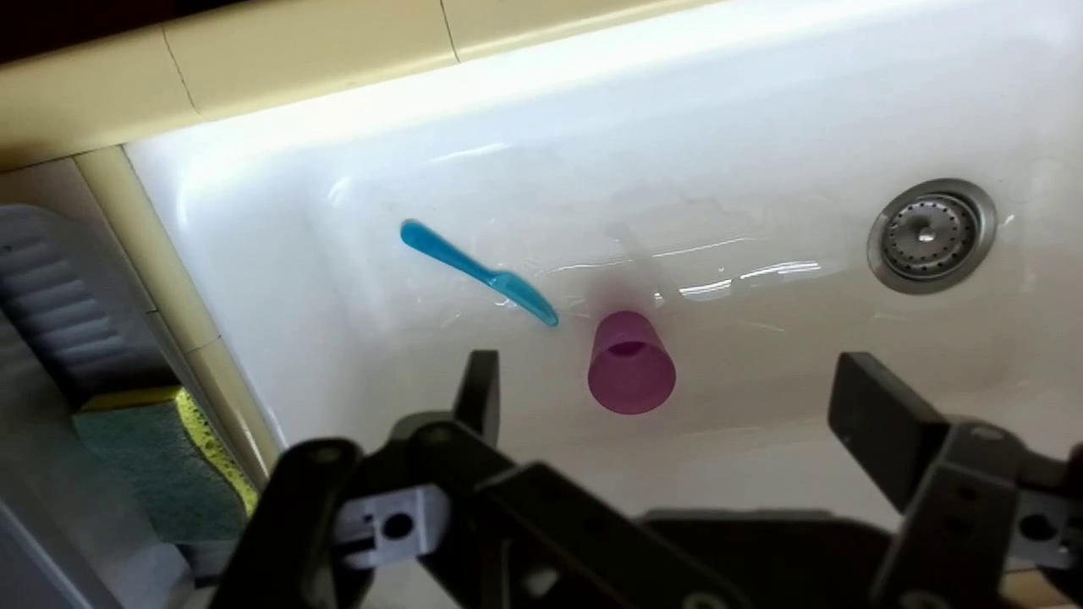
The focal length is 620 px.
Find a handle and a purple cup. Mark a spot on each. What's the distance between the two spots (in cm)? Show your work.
Handle: at (423, 239), depth ≈ 57.8 cm
Purple cup: at (633, 373), depth ≈ 55.0 cm
Gap across the image ≈ 22.7 cm
Depth gap = 57.8 − 55.0 = 2.8 cm
Total distance = √(gap across the image² + depth gap²) = √(22.7² + 2.8²) = 22.9 cm
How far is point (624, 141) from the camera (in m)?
0.536
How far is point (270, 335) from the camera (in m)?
0.491
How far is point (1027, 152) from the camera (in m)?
0.532
